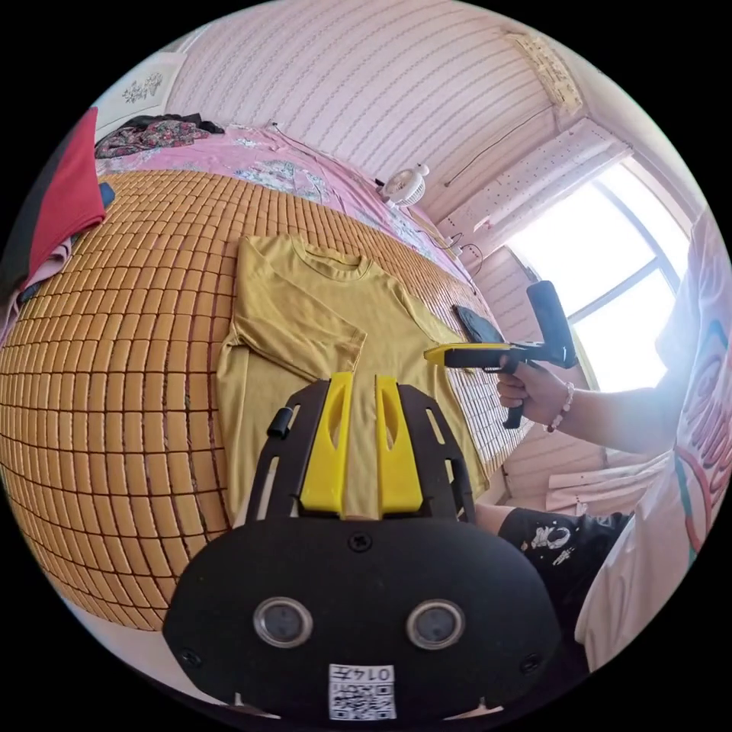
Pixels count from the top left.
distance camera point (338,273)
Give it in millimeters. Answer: 410 mm from the camera.
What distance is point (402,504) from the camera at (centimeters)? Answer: Maybe 6.0 cm.
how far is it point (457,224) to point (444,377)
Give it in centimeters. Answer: My estimate is 199.8 cm.
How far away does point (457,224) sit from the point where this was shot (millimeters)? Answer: The depth is 1686 mm.
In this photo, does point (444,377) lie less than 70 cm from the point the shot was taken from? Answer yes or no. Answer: Yes
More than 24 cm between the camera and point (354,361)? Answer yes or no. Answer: Yes
